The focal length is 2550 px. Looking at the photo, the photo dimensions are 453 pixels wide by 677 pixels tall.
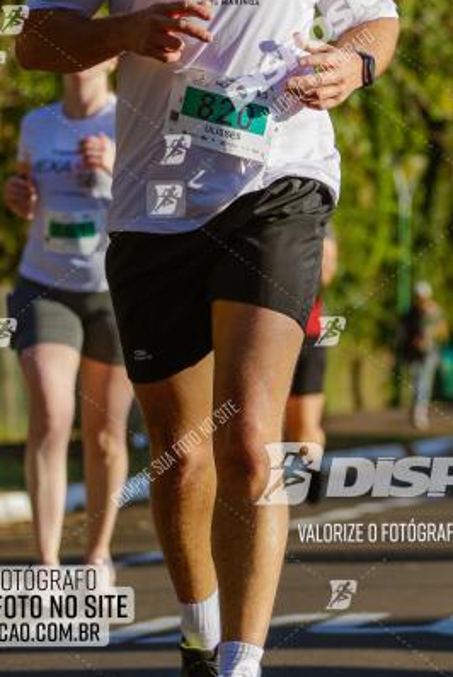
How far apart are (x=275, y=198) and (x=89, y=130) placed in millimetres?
3435

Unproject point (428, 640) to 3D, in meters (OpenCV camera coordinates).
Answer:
(0.64, 0.96, 8.16)

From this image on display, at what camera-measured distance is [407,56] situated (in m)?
22.5

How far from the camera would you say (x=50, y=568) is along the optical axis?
27.9 feet

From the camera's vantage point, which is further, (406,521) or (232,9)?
(406,521)

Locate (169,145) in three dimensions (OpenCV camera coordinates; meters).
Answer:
(-0.13, -0.42, 5.58)

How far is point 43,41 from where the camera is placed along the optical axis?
5.69 m

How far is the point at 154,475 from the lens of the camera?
5.75 m

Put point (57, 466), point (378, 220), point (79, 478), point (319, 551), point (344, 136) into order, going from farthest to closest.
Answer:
point (378, 220) → point (344, 136) → point (79, 478) → point (319, 551) → point (57, 466)

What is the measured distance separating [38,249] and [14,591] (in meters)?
1.19

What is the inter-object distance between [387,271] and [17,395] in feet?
33.1

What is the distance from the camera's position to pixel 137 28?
5.43 metres

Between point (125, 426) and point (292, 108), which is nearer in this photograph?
point (292, 108)

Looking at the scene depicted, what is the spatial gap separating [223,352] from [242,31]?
0.71 meters

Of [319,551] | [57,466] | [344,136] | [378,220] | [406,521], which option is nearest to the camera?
[57,466]

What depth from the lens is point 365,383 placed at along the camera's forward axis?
4068 cm

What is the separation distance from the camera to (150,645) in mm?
7962

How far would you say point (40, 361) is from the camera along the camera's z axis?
8.76m

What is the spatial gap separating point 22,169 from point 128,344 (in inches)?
136

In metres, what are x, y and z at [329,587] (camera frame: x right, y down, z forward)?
(0.41, 0.98, 10.08)

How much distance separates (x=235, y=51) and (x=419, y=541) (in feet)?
24.6

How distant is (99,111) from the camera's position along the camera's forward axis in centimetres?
901
